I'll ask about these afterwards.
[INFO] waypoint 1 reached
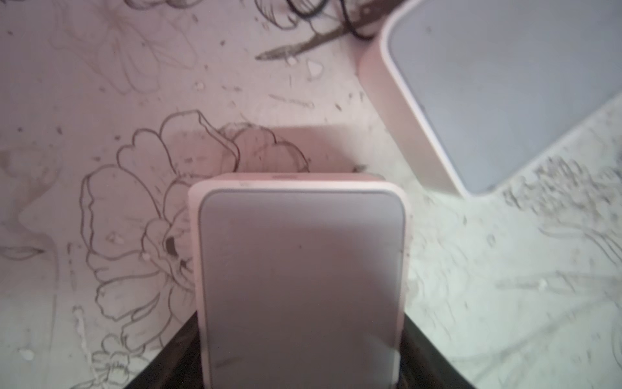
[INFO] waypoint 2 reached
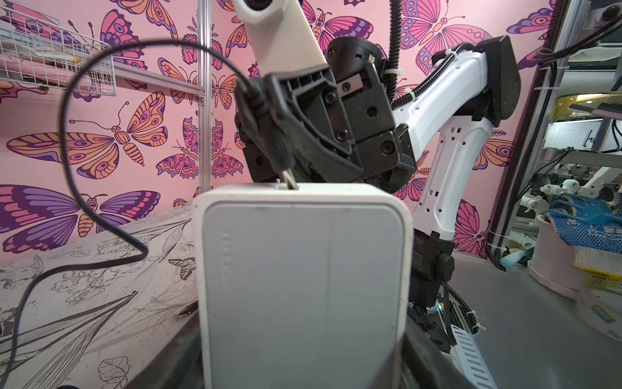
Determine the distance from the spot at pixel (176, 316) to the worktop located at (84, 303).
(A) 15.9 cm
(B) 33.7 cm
(A)
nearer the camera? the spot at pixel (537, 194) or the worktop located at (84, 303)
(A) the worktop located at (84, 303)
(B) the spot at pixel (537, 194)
(A)
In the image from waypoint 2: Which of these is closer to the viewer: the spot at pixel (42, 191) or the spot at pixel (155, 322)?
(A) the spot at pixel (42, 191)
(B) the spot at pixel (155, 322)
(B)
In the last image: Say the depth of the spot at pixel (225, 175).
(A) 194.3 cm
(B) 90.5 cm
(B)
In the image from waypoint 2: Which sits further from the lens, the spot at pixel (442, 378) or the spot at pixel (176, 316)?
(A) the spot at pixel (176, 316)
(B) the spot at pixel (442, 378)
(A)
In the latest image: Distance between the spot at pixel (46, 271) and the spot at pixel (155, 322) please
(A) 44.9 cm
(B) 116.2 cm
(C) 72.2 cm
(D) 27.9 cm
(D)
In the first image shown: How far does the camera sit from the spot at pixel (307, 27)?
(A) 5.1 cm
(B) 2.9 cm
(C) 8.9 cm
(C)
